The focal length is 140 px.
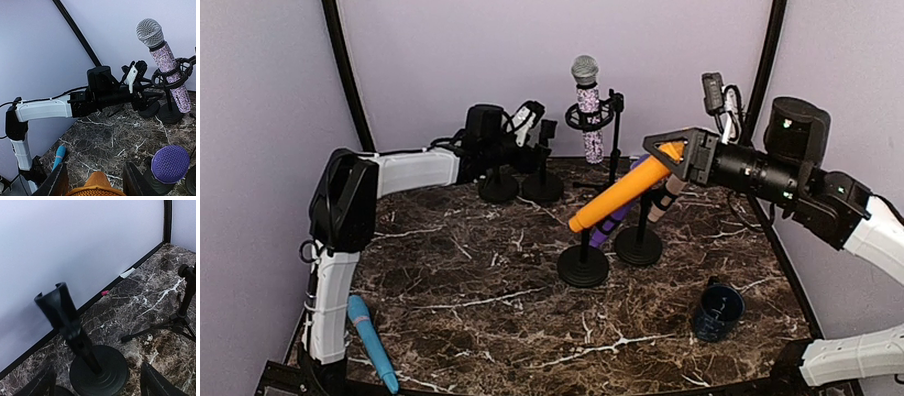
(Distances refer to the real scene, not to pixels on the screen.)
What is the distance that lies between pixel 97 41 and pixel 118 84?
0.493 meters

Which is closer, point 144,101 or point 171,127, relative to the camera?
point 144,101

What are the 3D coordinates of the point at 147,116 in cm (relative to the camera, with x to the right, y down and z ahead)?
(21.5, 8.1, 58.4)

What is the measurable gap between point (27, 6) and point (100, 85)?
70.5 centimetres

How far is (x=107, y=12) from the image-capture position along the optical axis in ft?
1.950

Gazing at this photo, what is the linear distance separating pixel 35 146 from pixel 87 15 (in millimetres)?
833

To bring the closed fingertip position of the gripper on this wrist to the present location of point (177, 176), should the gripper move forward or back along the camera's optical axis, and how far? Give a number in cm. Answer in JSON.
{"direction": "forward", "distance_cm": 2.6}

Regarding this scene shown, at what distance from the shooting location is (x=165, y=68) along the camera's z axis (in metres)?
0.251

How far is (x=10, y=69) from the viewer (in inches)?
25.36

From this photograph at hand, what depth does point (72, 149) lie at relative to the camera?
68.0 cm

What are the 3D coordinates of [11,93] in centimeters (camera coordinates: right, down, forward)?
(-47.3, -2.4, 66.4)

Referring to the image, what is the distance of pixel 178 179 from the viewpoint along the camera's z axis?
0.409 feet

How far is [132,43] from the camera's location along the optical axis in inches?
25.32

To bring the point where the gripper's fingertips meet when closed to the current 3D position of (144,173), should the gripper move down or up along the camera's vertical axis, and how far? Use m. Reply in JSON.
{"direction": "down", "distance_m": 0.195}

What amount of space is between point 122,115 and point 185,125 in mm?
317

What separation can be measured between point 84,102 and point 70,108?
1.75 inches

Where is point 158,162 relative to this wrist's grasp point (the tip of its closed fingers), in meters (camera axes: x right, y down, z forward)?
(0.069, 0.020, 0.042)

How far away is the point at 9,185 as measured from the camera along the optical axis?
64.5cm

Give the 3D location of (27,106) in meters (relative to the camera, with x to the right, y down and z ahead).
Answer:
(-0.213, 0.026, 0.385)

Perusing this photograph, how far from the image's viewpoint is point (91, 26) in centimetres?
74.3

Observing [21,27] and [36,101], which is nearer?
[36,101]

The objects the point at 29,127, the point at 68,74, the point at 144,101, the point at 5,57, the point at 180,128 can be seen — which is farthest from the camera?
the point at 68,74

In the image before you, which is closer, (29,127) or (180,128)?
(180,128)

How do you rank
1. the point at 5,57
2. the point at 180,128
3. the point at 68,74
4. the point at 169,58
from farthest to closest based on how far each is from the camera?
the point at 68,74
the point at 5,57
the point at 180,128
the point at 169,58

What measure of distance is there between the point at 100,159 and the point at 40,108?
0.328 m

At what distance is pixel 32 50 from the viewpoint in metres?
0.704

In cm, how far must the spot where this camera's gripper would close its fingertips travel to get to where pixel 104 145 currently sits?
53.0
